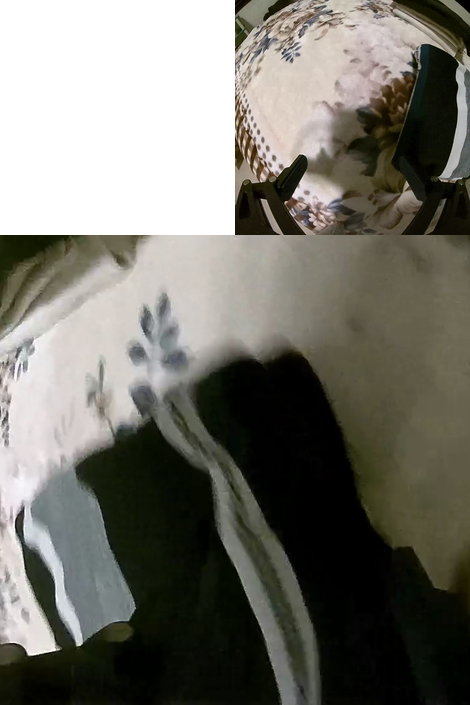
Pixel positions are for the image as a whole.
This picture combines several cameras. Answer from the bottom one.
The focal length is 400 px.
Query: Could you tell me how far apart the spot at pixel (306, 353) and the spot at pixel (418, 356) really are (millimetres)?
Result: 54mm.
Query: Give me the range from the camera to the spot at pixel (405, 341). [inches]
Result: 6.0in.
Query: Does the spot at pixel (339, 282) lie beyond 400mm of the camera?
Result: Nope.
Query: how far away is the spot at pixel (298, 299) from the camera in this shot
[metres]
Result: 0.181m.
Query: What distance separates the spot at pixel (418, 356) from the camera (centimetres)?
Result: 14.9cm.
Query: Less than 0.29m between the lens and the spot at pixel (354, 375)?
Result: Yep.
